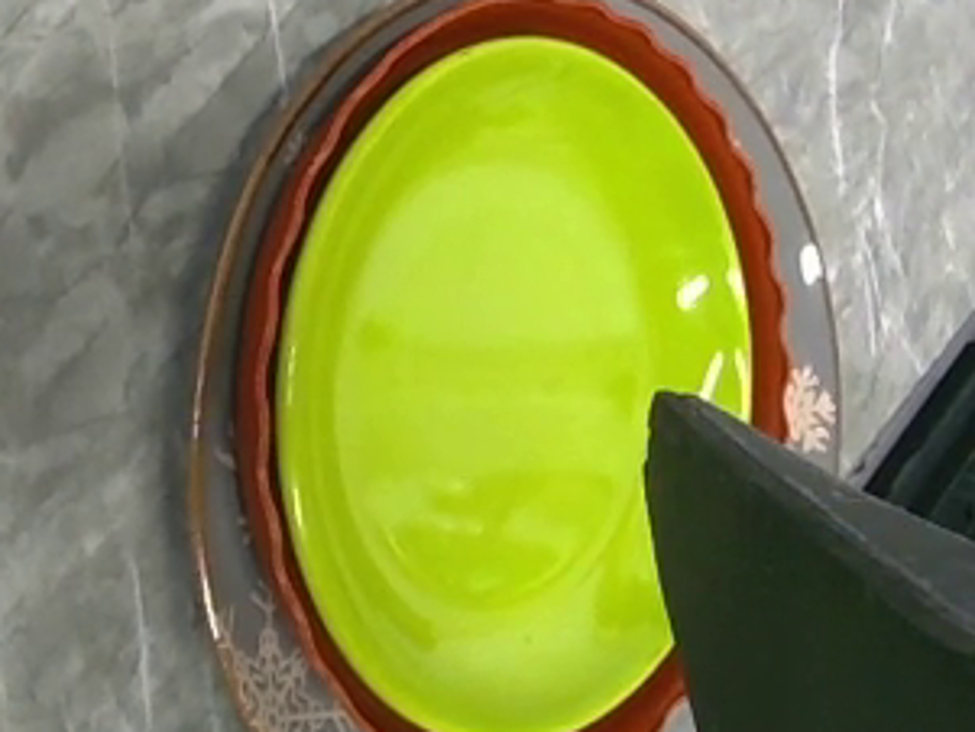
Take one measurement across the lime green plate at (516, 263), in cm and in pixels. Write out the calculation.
Real span: about 14.7 cm
Edges: (397, 710), (612, 65)
Span in pixels = sqrt((612 - 397)^2 + (710 - 65)^2) = 680 px
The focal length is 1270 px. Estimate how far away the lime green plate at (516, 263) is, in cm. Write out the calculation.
Depth = focal length * real span / span in pixels = 1270 * 14.7 / 680 = 27.5 cm
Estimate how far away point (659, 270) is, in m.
0.311
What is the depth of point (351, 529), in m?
0.247
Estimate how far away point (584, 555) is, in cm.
29.5
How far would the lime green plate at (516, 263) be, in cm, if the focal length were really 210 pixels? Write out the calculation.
Depth = focal length * real span / span in pixels = 210 * 14.7 / 680 = 4.5 cm
